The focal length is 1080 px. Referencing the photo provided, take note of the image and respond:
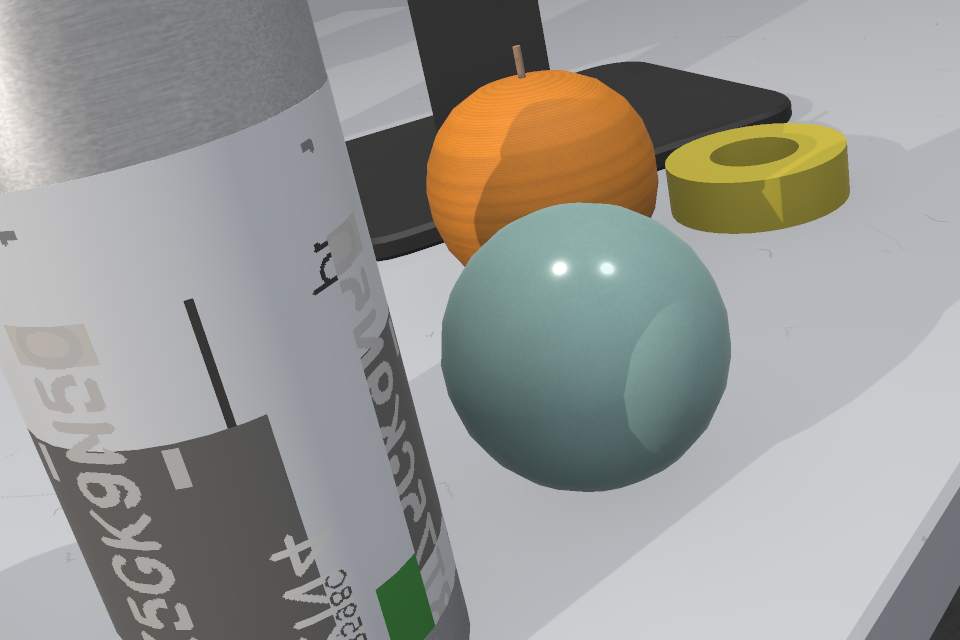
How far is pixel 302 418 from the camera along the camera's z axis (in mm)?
171

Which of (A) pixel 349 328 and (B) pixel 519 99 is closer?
(A) pixel 349 328

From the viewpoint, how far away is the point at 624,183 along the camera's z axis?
0.332 m

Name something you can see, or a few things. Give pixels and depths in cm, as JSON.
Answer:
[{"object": "ball", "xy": [585, 347], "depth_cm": 21.8}]

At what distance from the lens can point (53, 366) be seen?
0.530 ft

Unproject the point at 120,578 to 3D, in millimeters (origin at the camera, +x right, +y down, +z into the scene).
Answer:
(-60, 43, 181)

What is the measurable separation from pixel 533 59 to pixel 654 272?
31.4cm

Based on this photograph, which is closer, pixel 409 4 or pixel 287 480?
pixel 287 480

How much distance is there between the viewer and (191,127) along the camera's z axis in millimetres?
149

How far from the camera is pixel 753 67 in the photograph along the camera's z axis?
581 mm

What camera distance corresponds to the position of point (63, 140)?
145 mm

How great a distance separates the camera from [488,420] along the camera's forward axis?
0.761ft

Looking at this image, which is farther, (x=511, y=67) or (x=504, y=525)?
(x=511, y=67)

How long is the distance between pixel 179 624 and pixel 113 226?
0.232 feet

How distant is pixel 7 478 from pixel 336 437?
0.192 m

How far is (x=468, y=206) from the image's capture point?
0.335m

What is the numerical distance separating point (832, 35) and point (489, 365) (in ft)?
1.519

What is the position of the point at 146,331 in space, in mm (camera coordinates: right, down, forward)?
(-48, 2, 157)
